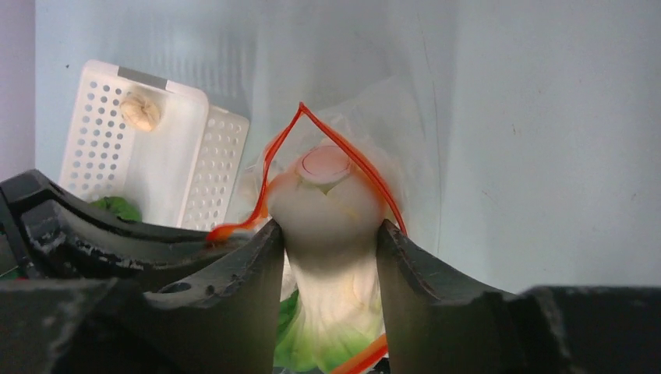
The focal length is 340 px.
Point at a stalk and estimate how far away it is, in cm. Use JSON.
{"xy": [331, 222], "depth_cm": 13.1}
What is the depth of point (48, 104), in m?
0.564
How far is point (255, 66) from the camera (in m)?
0.408
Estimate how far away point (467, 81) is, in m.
0.317
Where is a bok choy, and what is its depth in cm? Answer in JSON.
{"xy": [323, 199], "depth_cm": 13.3}
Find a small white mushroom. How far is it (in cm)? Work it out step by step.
Pixel: (141, 111)
Edge pixels: (131, 125), (149, 99)
Size in the image = sqrt((149 - 131)^2 + (125 - 99)^2) = 32 px
Real size ≈ 4.2 cm
Distance from the camera = focal length * real size / size in the image = 340 * 4.2 / 32 = 44.6 cm
